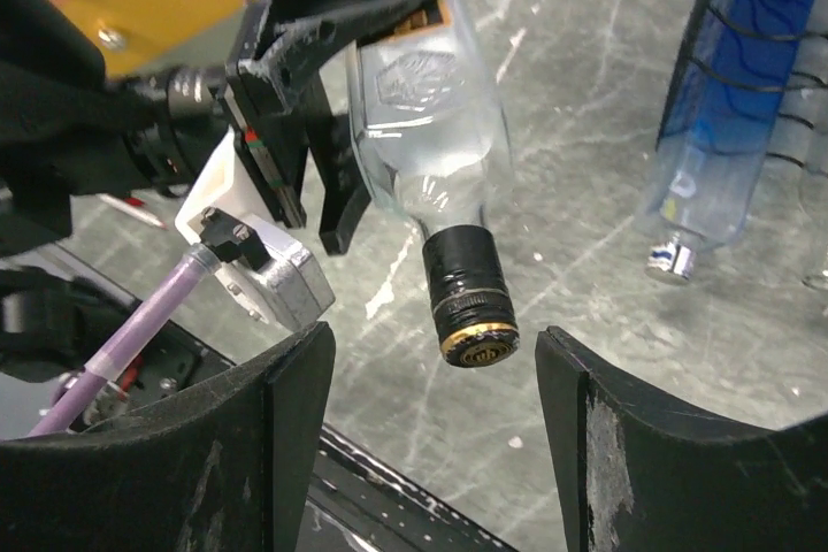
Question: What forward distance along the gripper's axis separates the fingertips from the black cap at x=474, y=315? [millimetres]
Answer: 17 mm from the fingertips.

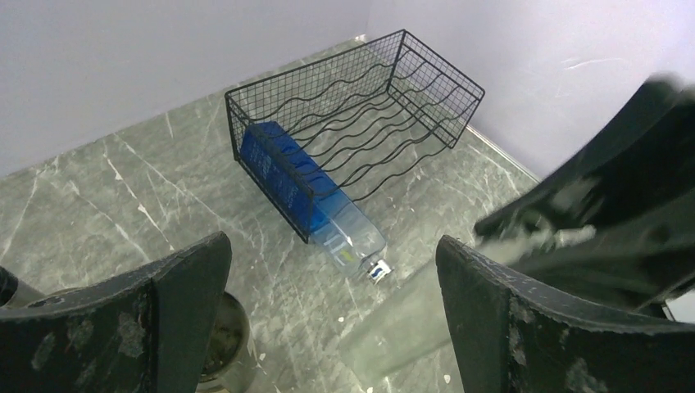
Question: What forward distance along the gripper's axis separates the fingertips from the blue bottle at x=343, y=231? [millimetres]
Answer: 198 mm from the fingertips.

